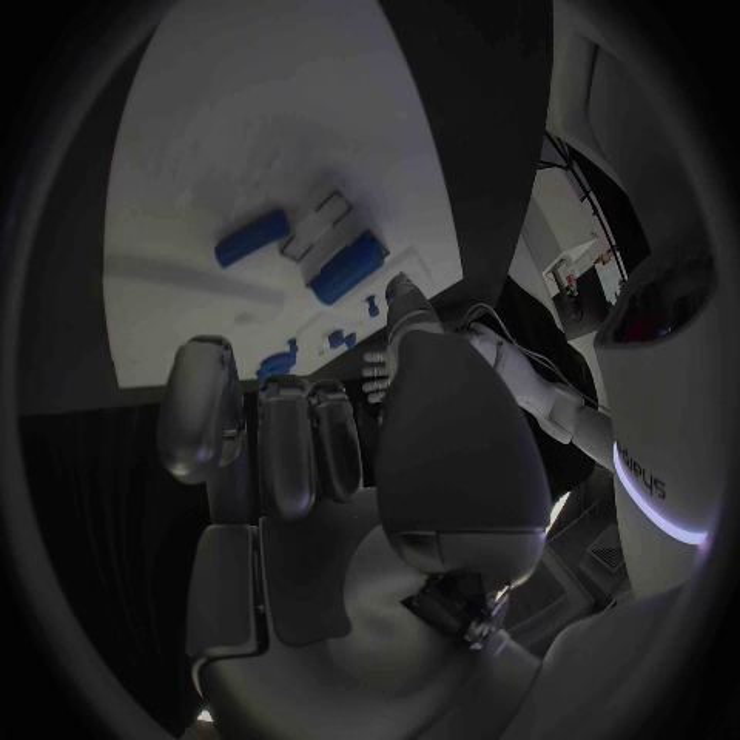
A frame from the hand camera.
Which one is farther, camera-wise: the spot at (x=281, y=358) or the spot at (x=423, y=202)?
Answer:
the spot at (x=281, y=358)
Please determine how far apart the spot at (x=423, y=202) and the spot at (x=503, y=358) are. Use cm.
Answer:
37.1 cm
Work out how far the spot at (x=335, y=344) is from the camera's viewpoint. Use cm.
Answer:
31.3 cm
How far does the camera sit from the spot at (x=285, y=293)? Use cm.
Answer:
19.5 cm
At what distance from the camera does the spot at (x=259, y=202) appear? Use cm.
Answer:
10.3 cm
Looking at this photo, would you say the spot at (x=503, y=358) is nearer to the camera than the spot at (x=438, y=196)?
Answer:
no
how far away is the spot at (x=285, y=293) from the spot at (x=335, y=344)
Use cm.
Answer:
12.7 cm
